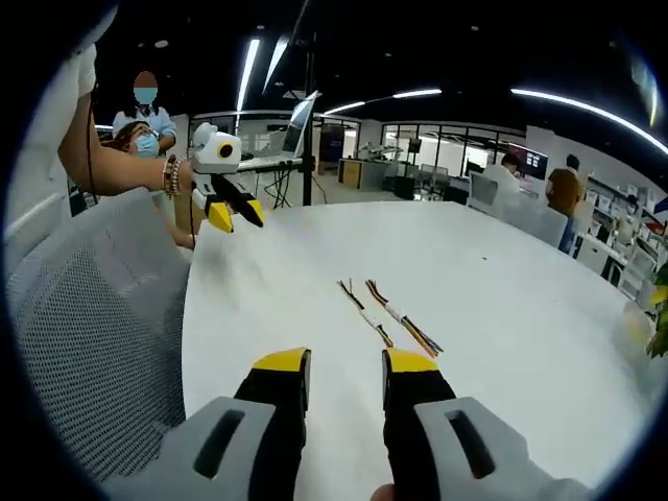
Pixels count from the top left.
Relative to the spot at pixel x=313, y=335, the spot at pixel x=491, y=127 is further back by 381 cm.
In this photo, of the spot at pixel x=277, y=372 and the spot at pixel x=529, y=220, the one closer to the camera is the spot at pixel x=277, y=372.
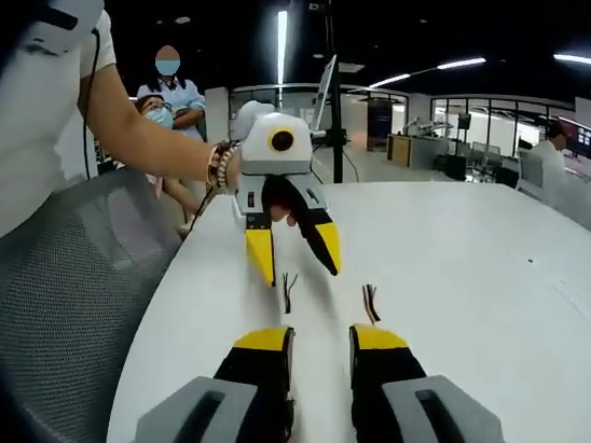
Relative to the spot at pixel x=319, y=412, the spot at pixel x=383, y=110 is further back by 511 cm.
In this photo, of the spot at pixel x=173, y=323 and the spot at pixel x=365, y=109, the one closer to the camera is the spot at pixel x=173, y=323.
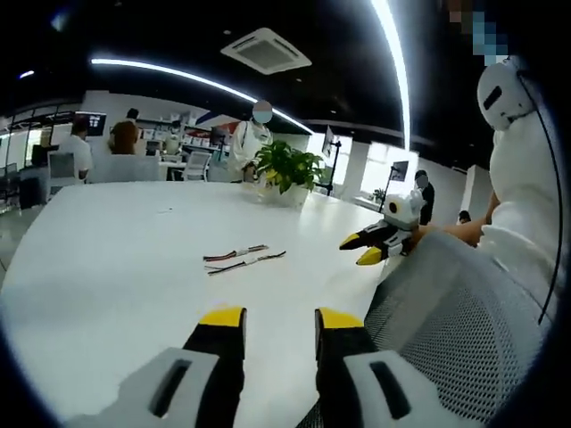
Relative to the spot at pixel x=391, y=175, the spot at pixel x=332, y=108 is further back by 120 cm.
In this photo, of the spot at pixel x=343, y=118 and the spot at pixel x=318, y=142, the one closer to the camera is the spot at pixel x=343, y=118.
